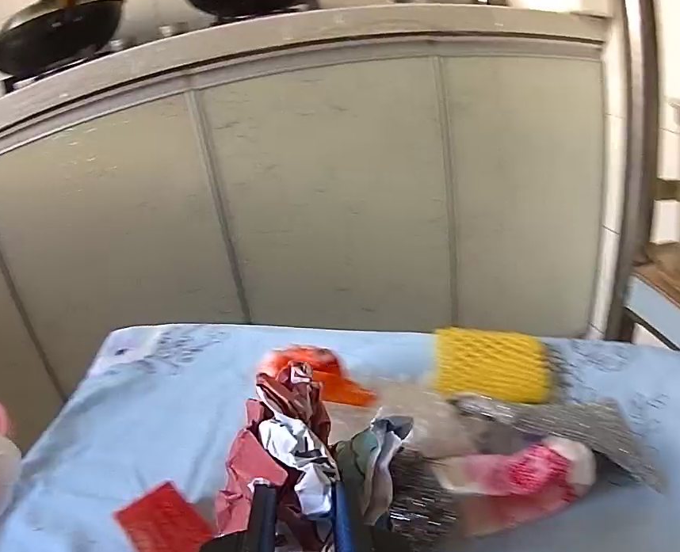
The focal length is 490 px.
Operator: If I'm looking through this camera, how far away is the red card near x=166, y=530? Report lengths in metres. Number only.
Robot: 0.219
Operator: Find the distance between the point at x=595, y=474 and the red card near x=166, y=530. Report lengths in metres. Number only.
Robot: 0.249
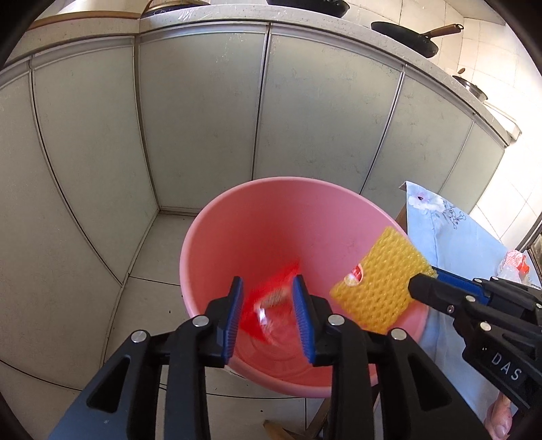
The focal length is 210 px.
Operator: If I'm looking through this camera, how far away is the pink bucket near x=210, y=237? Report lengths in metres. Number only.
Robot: 0.185
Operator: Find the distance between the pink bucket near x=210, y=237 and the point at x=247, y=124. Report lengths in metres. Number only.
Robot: 0.478
